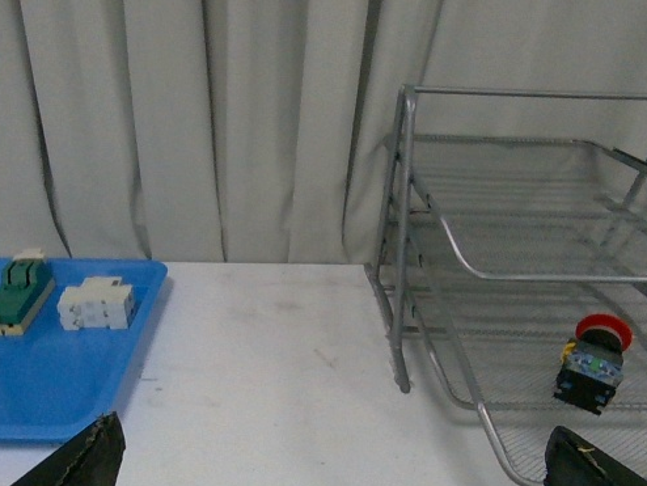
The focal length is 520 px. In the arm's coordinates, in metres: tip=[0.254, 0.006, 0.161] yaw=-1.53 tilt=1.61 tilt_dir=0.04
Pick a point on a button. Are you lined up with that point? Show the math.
Button: at (595, 362)
Going straight down, the gripper lands: below the picture
Gap right in the picture ≈ 0.217 m
Gap up in the picture ≈ 0.223 m
Picture right, in the arm's axes = (cos(yaw), sin(yaw)) = (cos(-1.53), sin(-1.53)) = (0.041, -0.999)
Picture up, in the arm's axes = (-sin(yaw), cos(yaw)) = (0.999, 0.041)
Move = gap right × picture right + gap up × picture up = 0.217 × (0.041, -0.999) + 0.223 × (0.999, 0.041) = (0.232, -0.208) m
Target = tip + move = (0.254, 0.006) + (0.232, -0.208) = (0.486, -0.202) m
Length of the move = √(0.232² + (-0.208)²) = 0.312 m
Lined up (within 0.02 m)? 0.312 ≥ 0.02, so no
